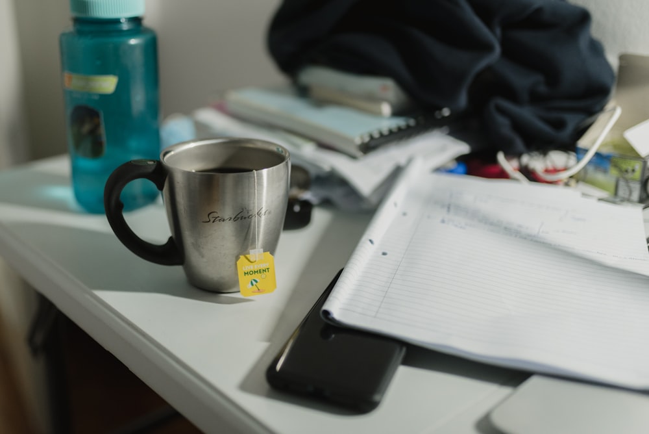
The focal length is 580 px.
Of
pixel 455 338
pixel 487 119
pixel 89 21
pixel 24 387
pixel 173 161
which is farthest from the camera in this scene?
pixel 24 387

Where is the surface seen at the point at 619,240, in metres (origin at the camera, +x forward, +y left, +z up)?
(0.46, -0.24, -0.02)

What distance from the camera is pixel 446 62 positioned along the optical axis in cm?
65

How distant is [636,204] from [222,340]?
1.38 feet

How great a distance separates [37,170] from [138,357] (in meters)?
0.41

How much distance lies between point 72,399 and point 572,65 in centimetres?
96

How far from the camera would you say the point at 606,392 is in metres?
0.33

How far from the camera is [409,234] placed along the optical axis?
0.48 metres

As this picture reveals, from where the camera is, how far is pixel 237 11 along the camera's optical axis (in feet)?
3.44

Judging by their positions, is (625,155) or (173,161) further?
(625,155)

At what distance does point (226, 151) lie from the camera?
456mm

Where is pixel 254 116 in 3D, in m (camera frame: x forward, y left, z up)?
(0.72, 0.09, 0.13)

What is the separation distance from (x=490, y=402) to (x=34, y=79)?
0.96m

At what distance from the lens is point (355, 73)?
28.1 inches

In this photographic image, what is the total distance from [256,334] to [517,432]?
172 mm

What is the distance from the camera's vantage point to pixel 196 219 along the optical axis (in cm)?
40

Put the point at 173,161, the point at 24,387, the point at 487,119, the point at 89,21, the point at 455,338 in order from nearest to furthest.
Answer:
the point at 455,338, the point at 173,161, the point at 89,21, the point at 487,119, the point at 24,387

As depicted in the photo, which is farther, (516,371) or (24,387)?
(24,387)

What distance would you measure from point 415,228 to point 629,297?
0.56 feet

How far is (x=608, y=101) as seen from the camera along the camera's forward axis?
656mm

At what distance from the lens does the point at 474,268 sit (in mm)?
427

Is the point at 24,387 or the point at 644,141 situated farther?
the point at 24,387

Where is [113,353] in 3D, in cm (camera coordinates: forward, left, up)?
(42, 15, -10)
